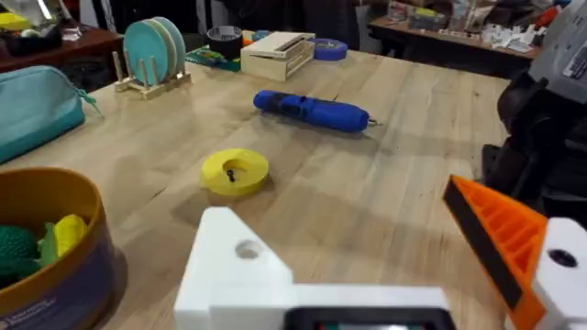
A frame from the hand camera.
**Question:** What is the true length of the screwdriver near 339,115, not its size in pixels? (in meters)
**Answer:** around 0.224 m

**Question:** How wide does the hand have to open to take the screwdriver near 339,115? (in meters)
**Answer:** around 0.041 m

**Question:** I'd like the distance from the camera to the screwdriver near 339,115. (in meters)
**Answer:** around 0.547 m

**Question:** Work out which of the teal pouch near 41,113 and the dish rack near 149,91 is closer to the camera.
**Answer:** the teal pouch

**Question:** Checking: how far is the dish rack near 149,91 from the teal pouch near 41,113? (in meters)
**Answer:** around 0.187 m

